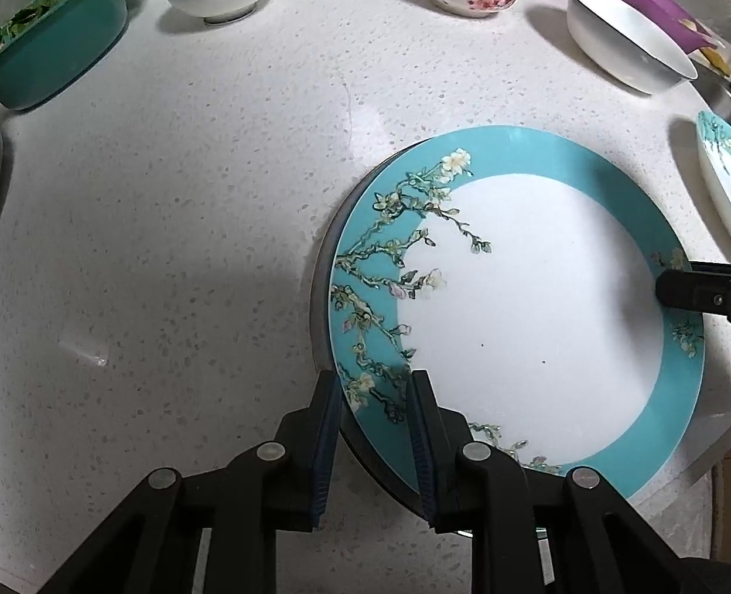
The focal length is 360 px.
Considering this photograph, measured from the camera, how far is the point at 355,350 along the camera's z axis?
145mm

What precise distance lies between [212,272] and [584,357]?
0.192 m

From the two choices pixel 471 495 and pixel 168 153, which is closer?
pixel 471 495

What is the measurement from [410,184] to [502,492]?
14.7 cm

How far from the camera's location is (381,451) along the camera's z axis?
5.23 inches

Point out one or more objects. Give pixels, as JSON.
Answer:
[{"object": "wide white bowl", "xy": [628, 36]}]

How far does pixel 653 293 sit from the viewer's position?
17.5cm

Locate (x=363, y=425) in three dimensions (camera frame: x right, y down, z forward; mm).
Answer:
(-1, 50, 134)

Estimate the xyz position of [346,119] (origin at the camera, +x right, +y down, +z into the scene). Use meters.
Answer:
(-0.012, -0.105, 0.196)

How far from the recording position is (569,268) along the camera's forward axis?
17.5 cm

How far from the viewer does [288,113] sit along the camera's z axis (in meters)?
0.196

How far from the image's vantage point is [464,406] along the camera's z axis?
5.70 inches

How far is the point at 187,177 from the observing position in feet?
0.587

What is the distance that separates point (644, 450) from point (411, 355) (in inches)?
5.46

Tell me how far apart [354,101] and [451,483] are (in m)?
0.210

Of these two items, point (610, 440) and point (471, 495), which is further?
point (610, 440)

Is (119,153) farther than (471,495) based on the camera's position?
Yes

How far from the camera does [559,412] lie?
0.151 meters
